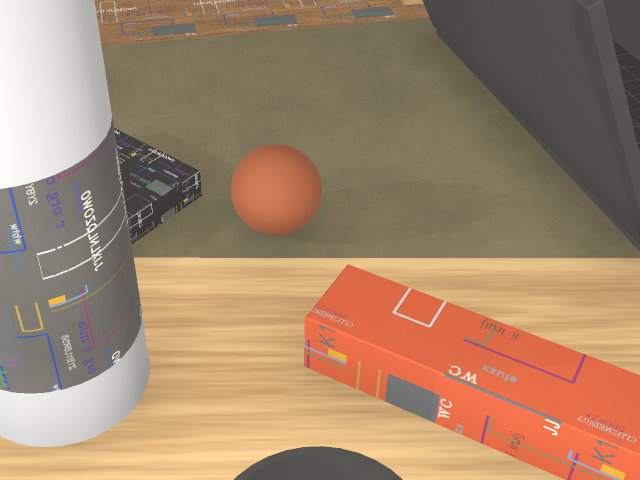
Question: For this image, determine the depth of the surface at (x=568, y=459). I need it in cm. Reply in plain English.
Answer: The camera is 40.6 cm from the surface at (x=568, y=459).

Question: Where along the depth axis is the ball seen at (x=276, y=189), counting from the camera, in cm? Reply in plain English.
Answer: About 51.1 cm.

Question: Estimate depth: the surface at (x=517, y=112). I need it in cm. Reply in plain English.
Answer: Looks like 64.4 cm.

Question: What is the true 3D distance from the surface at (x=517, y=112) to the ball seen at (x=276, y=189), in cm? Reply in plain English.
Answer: Looks like 22.5 cm.

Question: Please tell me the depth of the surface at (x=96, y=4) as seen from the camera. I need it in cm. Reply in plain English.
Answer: I'd estimate 251.7 cm.

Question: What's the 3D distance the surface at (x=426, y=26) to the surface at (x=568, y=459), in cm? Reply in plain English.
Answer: Looks like 46.5 cm.

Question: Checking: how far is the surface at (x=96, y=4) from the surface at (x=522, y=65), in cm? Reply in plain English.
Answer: Approximately 218.1 cm.

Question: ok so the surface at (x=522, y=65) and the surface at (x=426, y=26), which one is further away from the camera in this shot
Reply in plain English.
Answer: My answer is the surface at (x=426, y=26).

